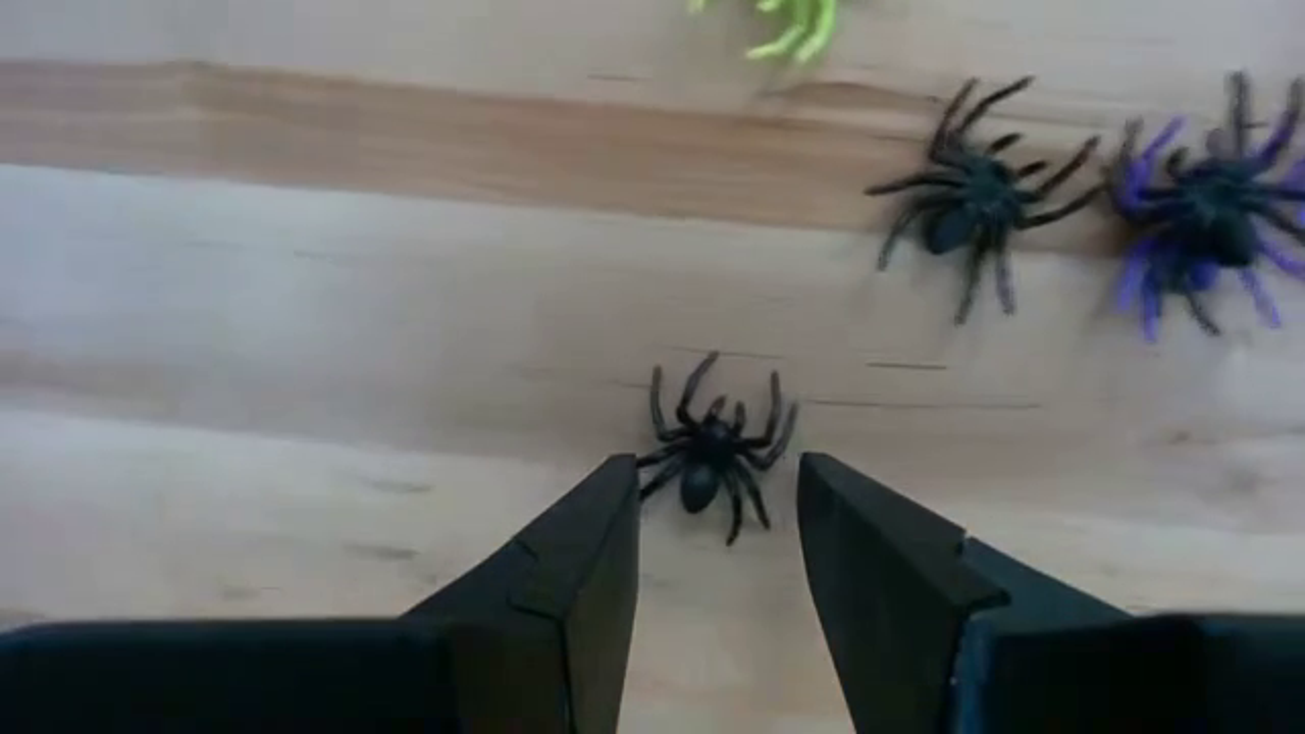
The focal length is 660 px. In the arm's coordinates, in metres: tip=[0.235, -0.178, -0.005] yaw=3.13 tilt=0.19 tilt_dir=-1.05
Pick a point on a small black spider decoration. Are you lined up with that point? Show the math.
Small black spider decoration: at (704, 455)
Going straight down, the gripper lands at: (729, 469)
Offset right in the picture: about -0.005 m
Offset up in the picture: about 0.003 m
Picture right, in the arm's axes = (cos(yaw), sin(yaw)) = (cos(3.13), sin(3.13)) = (-1.000, 0.012)
Picture up, in the arm's axes = (-sin(yaw), cos(yaw)) = (-0.012, -1.000)
Move = offset right * picture right + offset up * picture up = -0.005 * (-1.000, 0.012) + 0.003 * (-0.012, -1.000) = (0.005, -0.003) m
Target = tip + move = (0.235, -0.178) + (0.005, -0.003) = (0.240, -0.181) m
Distance to move = sqrt(0.005^2 + (-0.003)^2) = 0.006 m
Lined up (within 0.02 m)? 0.006 < 0.02, so yes
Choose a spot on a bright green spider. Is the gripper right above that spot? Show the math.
Bright green spider: at (804, 39)
Going straight down, the gripper lands at: (729, 469)
Offset right in the picture: about 0.009 m
Offset up in the picture: about 0.069 m
Picture right, in the arm's axes = (cos(yaw), sin(yaw)) = (cos(3.13), sin(3.13)) = (-1.000, 0.012)
Picture up, in the arm's axes = (-sin(yaw), cos(yaw)) = (-0.012, -1.000)
Move = offset right * picture right + offset up * picture up = 0.009 * (-1.000, 0.012) + 0.069 * (-0.012, -1.000) = (-0.010, -0.069) m
Target = tip + move = (0.235, -0.178) + (-0.010, -0.069) = (0.225, -0.247) m
Distance to move = sqrt((-0.010)^2 + (-0.069)^2) = 0.070 m
Lined up (within 0.02 m)? 0.070 >= 0.02, so no
